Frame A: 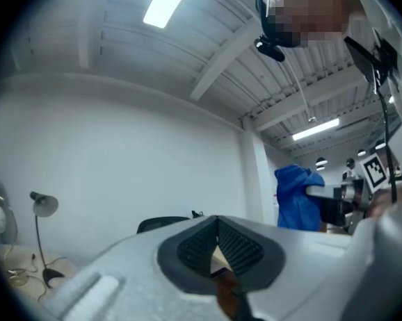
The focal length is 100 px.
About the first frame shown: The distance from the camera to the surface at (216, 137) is 1.54m.
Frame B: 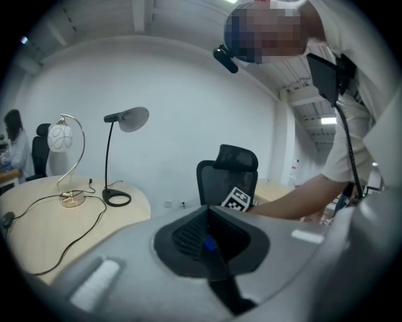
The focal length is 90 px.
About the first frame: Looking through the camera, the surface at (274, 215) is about 1.46m away.
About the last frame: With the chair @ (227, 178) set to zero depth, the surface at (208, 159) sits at 0.55m.
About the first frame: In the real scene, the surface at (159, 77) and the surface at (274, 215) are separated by 2.78m, point to point.
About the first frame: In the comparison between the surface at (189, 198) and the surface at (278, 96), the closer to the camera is the surface at (189, 198).
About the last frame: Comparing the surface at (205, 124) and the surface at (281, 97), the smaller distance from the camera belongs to the surface at (205, 124).
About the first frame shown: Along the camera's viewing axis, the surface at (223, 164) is 1.46m out.
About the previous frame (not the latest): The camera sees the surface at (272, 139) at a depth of 2.64m.
